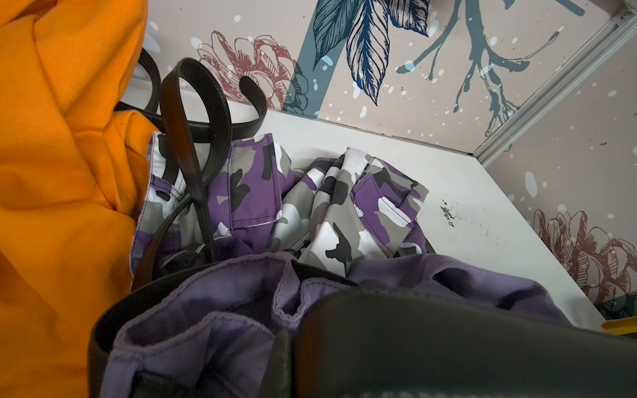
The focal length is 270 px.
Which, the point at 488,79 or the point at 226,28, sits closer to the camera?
the point at 226,28

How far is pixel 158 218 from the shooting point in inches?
9.34

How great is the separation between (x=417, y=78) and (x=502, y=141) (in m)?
0.38

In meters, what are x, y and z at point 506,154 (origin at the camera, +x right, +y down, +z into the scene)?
(0.549, -0.124, 0.839)

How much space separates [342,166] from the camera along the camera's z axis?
14.71 inches

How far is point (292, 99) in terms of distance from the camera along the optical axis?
0.59 metres

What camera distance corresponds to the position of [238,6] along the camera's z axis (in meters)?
0.44

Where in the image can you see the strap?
[452, 350]

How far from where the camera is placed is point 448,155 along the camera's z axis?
76.7 cm

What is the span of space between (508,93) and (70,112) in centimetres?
90.2

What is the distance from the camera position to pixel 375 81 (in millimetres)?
617

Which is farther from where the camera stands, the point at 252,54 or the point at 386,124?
the point at 386,124

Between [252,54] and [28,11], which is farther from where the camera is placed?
[252,54]

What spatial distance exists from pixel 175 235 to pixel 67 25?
7.31 inches

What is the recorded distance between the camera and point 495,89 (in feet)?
2.37

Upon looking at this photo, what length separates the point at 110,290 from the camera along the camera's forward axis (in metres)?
0.18

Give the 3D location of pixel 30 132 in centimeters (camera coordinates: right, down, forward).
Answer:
(-20.4, -4.4, 17.1)

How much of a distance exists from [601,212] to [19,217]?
94.9 cm
